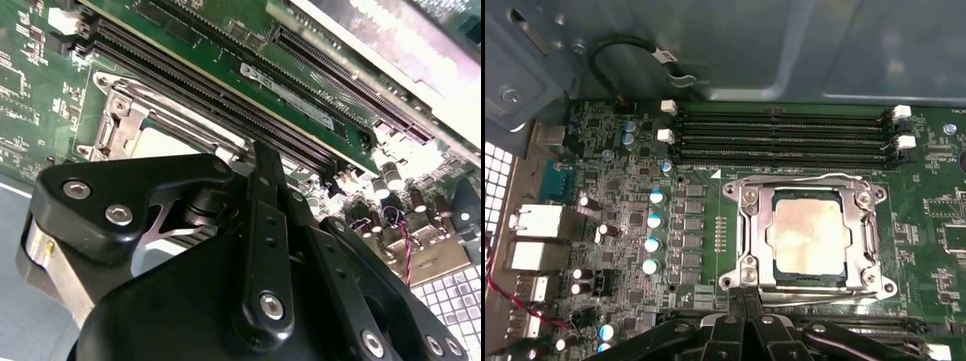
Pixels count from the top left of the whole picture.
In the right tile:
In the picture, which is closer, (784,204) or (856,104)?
(784,204)

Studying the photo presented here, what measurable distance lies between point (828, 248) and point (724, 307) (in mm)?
68

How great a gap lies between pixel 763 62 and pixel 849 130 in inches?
2.89

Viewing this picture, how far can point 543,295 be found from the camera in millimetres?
160

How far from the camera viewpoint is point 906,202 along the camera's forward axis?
186 mm

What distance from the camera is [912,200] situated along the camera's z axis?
18.6cm

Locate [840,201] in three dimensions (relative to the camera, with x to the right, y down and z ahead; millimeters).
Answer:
(70, 11, 181)

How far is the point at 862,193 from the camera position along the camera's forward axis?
182 millimetres

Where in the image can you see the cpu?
[808,234]

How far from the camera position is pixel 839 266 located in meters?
0.17

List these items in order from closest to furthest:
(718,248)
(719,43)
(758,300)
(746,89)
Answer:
(758,300) → (719,43) → (718,248) → (746,89)

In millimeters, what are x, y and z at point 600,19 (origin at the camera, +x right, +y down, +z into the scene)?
(-60, -79, 142)

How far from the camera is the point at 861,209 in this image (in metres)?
0.18

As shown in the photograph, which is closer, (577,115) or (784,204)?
(784,204)

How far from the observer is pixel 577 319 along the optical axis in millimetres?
156

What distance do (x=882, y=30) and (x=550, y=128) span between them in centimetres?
18.7

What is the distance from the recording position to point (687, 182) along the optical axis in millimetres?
191

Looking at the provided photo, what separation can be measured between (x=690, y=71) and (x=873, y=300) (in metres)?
0.17
